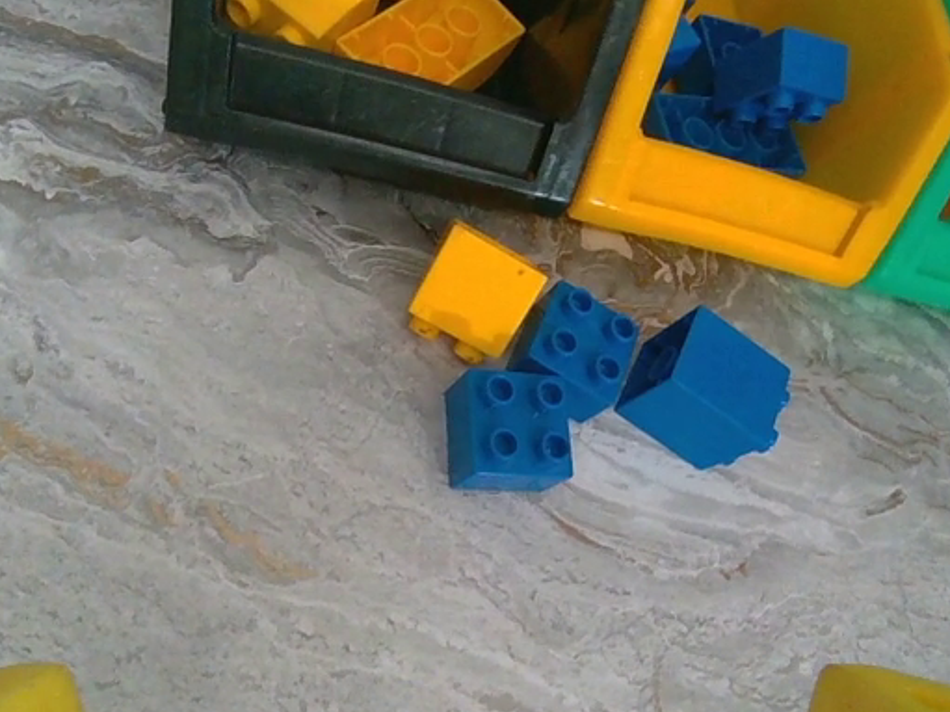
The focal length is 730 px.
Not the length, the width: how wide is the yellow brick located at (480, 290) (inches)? roughly 1.2 inches
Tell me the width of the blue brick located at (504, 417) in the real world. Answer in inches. Probably around 1.4 inches.
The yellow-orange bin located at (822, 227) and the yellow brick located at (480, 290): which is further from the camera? That would be the yellow-orange bin.
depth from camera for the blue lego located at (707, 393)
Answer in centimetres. The blue lego located at (707, 393) sits about 22.1 centimetres away.
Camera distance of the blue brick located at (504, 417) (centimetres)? 20.9 centimetres.
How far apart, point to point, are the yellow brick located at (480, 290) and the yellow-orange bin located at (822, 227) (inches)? Straight line: 5.1 inches.
